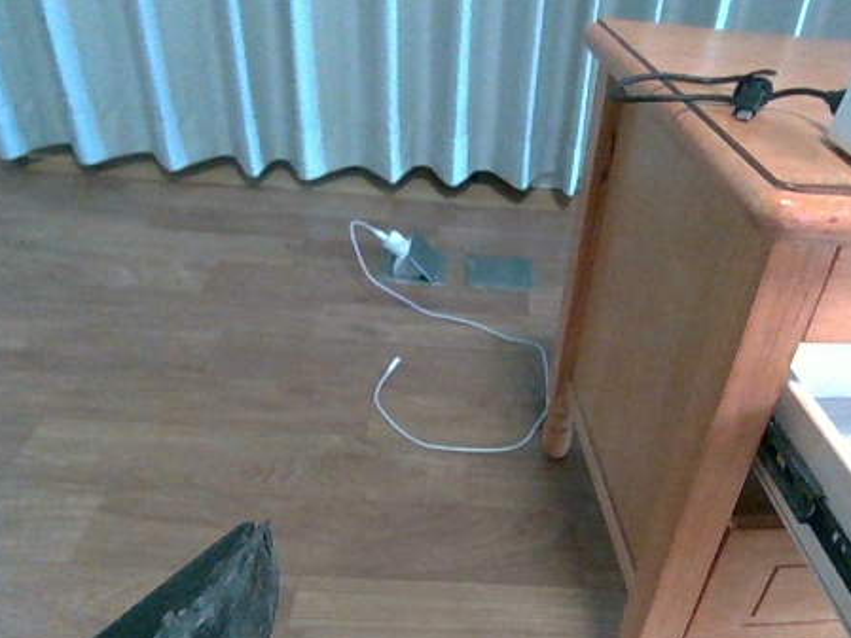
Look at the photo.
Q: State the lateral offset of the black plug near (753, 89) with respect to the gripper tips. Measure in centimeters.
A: For the black plug near (753, 89): 14.1 centimeters right.
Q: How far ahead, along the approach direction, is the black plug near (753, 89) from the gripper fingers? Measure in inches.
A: 15.9 inches from the fingertips.
